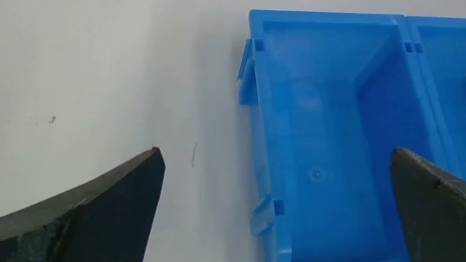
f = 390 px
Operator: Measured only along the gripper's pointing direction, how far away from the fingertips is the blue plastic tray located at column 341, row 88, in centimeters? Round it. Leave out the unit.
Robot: 23
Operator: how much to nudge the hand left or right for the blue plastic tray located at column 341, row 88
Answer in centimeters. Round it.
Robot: right 8
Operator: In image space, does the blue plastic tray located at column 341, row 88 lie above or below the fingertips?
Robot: above
